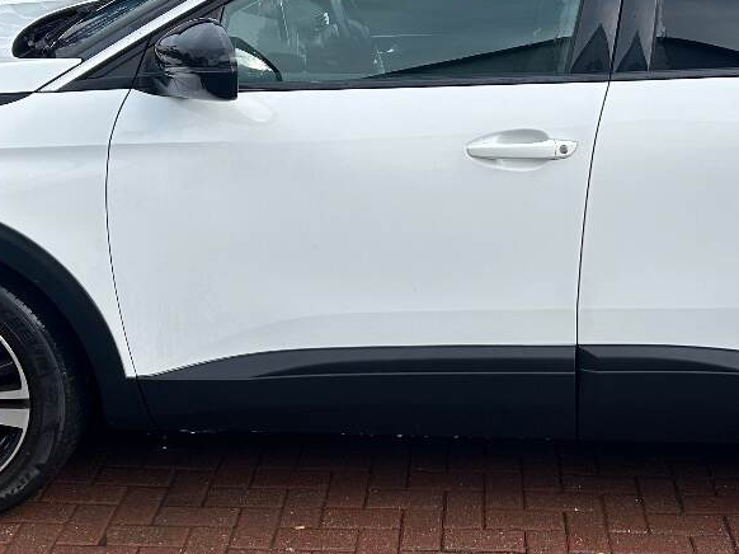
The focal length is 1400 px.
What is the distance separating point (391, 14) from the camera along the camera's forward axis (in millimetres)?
3620

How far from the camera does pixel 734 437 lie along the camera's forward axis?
3635 millimetres

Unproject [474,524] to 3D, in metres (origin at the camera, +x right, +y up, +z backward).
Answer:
(0.29, -0.67, -3.87)

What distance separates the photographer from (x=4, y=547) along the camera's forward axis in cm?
379

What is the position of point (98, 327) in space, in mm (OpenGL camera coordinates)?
(-682, -123, -3639)

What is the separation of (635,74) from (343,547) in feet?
4.76

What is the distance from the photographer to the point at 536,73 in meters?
3.45

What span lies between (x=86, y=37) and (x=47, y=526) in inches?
51.5

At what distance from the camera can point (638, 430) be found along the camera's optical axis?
363 centimetres

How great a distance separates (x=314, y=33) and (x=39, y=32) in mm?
927

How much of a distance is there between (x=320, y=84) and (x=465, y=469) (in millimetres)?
1324

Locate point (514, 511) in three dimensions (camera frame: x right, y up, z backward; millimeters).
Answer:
(408, -651, -3933)

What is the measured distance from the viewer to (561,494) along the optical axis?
402 centimetres

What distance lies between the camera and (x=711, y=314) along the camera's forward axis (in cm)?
347

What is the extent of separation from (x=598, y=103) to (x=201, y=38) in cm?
97

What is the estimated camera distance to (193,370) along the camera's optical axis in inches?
144

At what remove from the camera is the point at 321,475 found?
13.6 ft
